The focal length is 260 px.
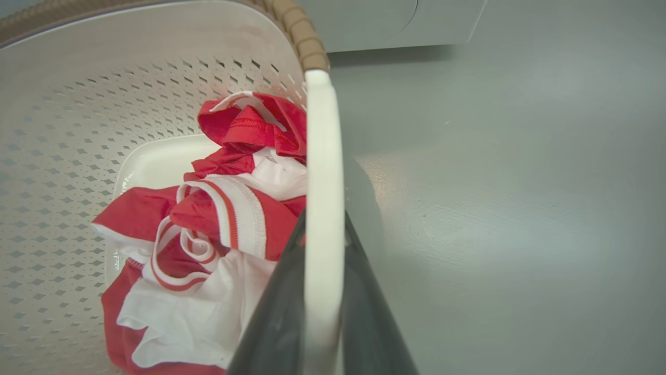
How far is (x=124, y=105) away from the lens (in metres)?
0.198

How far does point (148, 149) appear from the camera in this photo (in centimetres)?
23.8

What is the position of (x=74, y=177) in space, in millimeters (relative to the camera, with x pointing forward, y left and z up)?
(205, 215, 26)

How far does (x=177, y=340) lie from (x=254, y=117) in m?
0.139

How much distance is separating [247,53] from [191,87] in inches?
2.52

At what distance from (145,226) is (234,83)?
0.366 ft

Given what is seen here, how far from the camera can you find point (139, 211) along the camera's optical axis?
16.3 centimetres

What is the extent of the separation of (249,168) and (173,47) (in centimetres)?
8.7

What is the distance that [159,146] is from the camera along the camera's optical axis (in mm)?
240

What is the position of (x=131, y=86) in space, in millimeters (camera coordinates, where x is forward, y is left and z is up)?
(183, 149, 90)

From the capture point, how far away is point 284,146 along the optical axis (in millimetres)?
168

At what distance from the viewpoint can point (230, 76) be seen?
0.571 feet

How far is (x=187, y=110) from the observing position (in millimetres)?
210

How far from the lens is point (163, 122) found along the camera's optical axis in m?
0.220

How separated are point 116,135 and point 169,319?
182mm

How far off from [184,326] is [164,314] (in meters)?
0.012

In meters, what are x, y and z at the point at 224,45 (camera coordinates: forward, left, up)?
(0.152, 0.066, 0.098)

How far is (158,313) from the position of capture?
129 millimetres
